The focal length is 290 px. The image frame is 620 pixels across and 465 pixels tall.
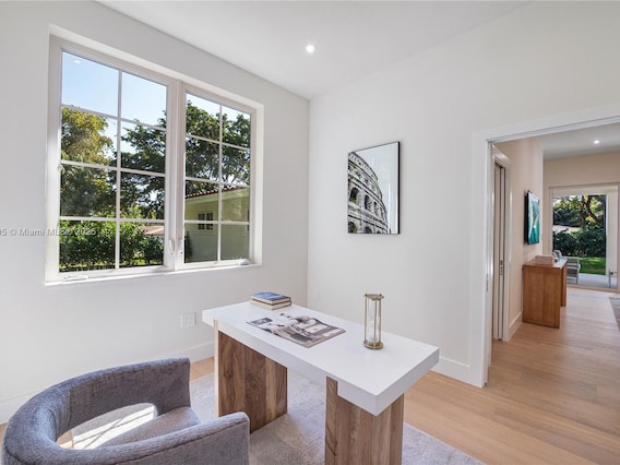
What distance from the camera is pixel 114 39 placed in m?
2.21

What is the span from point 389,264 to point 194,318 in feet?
6.41

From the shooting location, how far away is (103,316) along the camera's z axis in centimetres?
218

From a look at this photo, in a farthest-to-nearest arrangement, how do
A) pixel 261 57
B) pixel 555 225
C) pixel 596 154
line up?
pixel 555 225, pixel 596 154, pixel 261 57

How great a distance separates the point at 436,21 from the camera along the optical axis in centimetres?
230

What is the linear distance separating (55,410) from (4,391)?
1433 mm

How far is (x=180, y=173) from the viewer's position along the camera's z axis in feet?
8.72

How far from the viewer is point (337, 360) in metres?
1.20

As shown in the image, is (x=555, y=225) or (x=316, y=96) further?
(x=555, y=225)

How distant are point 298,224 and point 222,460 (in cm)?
286

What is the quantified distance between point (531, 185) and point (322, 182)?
11.3ft

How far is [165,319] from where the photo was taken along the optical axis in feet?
8.23

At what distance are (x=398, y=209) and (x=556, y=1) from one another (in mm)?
1790

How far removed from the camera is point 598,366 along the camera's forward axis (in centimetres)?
272

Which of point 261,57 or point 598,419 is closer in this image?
point 598,419

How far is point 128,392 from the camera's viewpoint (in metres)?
1.19

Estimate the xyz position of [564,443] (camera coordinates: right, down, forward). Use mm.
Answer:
(1500, 1245, 1735)

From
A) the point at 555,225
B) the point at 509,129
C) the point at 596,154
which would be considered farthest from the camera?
the point at 555,225

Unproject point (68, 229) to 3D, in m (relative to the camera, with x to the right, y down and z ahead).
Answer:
(-1.79, -0.02, 2.12)

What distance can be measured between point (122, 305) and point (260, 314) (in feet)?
4.20

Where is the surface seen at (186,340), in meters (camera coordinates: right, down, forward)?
(-1.14, 0.99, 2.64)

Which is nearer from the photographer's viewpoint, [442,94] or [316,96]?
[442,94]

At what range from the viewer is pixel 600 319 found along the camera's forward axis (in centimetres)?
417
